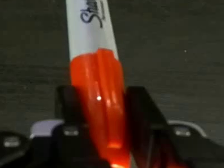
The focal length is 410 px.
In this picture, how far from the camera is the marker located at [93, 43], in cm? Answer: 17.9 cm
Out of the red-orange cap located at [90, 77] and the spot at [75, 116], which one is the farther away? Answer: the red-orange cap located at [90, 77]
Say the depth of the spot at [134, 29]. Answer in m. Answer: 0.268 m
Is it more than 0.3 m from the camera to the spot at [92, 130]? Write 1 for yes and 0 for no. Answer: 0
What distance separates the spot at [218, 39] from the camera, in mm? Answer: 283 mm
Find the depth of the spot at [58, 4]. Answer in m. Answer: 0.254 m
